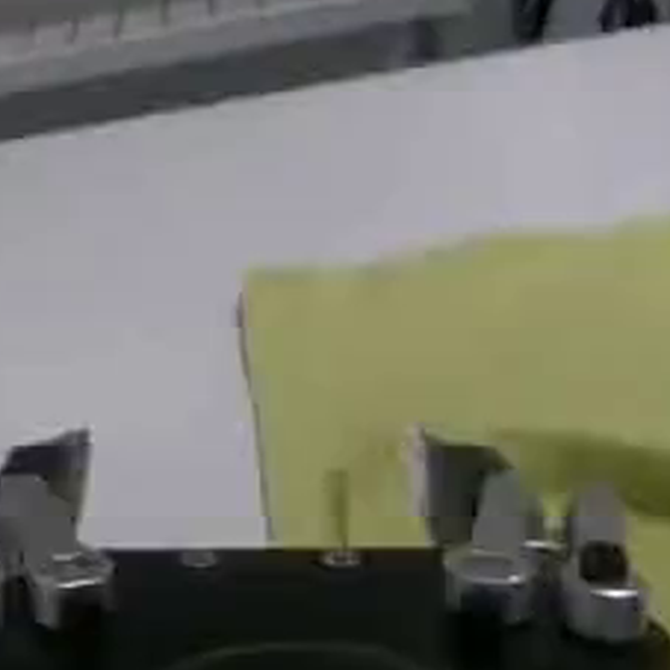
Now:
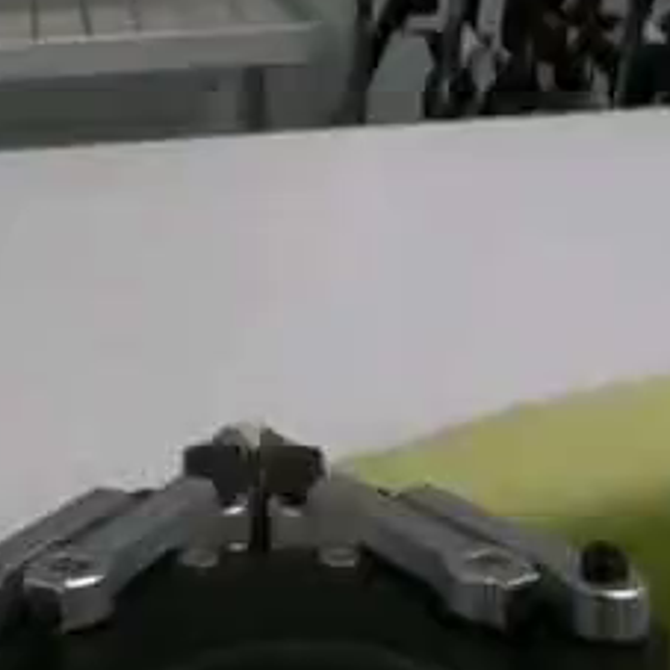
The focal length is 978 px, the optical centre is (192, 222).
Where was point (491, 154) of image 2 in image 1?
[634, 63]
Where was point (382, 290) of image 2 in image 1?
[520, 186]
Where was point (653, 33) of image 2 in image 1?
out of view
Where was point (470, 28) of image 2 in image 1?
out of view
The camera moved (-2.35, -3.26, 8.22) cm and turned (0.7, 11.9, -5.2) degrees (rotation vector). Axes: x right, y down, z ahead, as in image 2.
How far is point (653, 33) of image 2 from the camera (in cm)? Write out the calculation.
Same point in image 1: out of view, so can't triangulate
Estimated depth ~ 136.7 cm
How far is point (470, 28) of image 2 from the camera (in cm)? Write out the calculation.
Same point in image 1: out of view, so can't triangulate
Estimated depth ~ 119.8 cm
